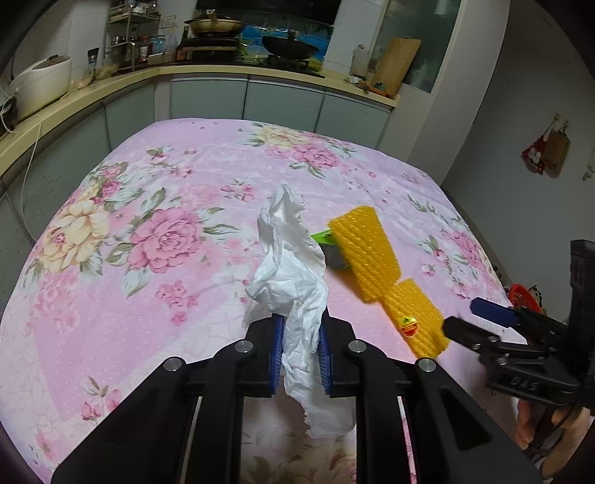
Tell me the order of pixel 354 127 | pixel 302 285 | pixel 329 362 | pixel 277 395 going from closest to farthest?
pixel 329 362 → pixel 302 285 → pixel 277 395 → pixel 354 127

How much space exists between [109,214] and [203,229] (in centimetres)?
11.9

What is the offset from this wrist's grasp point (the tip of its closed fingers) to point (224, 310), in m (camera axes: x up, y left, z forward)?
(-0.012, 0.053, 0.029)

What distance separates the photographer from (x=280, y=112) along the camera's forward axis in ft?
3.093

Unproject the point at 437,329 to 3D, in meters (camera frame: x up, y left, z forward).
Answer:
(-0.074, -0.127, 0.168)

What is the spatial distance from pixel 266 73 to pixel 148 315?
1.039 metres

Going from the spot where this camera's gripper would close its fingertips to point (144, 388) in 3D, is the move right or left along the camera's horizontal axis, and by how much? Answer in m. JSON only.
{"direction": "left", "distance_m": 0.044}

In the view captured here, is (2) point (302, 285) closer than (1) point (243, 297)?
Yes

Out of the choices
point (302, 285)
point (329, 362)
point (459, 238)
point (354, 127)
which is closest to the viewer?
point (329, 362)

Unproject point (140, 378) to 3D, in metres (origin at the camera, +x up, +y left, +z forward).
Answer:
(-0.086, 0.103, 0.106)

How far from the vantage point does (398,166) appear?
1.436 feet

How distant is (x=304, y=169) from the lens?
0.321 metres

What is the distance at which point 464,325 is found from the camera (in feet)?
0.427

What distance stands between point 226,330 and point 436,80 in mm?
1127

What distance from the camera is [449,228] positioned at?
12.36 inches

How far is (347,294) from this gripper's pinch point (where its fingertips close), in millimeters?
78

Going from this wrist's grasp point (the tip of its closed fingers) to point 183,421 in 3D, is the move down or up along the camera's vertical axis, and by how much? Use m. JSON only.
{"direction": "down", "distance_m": 0.017}

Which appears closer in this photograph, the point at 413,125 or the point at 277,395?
the point at 277,395

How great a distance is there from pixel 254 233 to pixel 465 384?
10.18 inches

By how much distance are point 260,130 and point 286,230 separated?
346 millimetres

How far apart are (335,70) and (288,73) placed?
66.8 centimetres

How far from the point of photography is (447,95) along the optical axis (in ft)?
2.201

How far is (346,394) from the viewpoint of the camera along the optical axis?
6.1 centimetres

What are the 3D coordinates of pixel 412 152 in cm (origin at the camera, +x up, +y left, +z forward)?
(43.7, -53.7, 89.9)

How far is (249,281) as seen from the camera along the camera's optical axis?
18.1cm

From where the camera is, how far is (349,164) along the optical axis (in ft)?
1.202

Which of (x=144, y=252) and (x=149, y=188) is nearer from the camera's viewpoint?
(x=144, y=252)
